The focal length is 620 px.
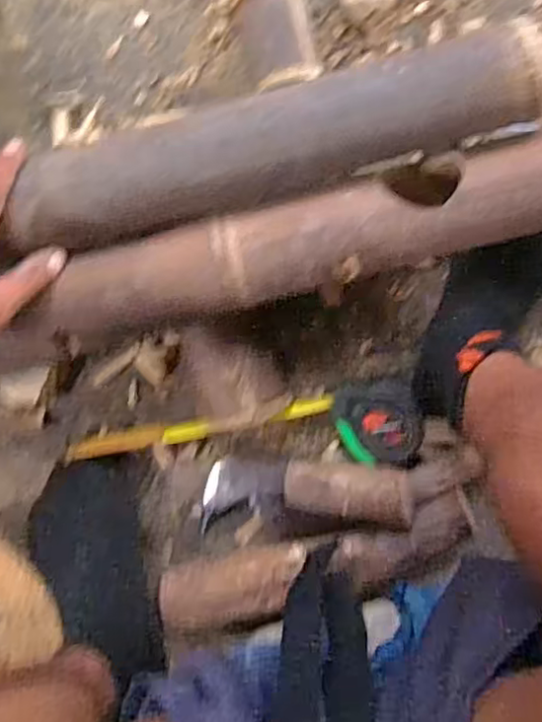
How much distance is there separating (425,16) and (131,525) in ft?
1.826

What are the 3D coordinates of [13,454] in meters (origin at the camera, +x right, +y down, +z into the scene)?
(-0.237, 0.078, 0.638)

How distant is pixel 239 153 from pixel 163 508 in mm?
359

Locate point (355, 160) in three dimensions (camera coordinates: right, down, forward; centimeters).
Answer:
(6.4, -15.2, 44.7)

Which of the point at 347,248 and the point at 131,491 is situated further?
the point at 131,491

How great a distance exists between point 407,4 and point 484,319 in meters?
0.311

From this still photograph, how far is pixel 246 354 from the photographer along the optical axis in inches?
21.80

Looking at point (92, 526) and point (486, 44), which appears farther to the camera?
point (92, 526)

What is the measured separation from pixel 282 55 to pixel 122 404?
357 millimetres

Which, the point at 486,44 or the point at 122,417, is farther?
the point at 122,417

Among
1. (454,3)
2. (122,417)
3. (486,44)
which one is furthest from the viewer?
(122,417)

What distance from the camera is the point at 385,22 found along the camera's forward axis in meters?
0.529

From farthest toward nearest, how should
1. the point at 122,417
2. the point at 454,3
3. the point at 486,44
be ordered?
the point at 122,417, the point at 454,3, the point at 486,44

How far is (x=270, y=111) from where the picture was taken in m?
0.427

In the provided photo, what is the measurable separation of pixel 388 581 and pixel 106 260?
0.371 metres

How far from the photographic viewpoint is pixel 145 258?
48.2cm

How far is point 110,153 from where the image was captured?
17.78 inches

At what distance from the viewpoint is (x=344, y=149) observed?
1.453 ft

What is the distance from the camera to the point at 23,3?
0.543 metres

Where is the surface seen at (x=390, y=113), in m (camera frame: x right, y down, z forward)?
(0.089, -0.184, 0.429)

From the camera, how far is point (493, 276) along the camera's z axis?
22.82 inches

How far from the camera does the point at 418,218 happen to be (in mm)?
465

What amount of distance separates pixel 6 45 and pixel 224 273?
1.050 ft
